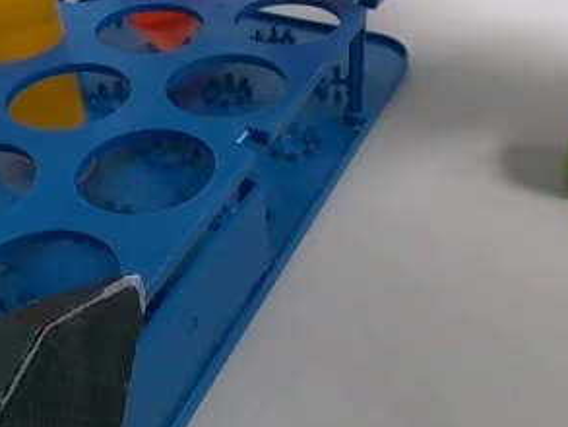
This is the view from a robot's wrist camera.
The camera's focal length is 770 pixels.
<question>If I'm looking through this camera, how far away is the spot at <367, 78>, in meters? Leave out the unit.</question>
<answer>0.261</answer>
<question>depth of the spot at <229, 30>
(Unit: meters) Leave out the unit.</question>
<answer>0.208</answer>
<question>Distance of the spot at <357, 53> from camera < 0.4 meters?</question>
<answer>yep</answer>
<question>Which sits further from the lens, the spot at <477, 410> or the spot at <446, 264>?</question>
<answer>spot at <446, 264></answer>
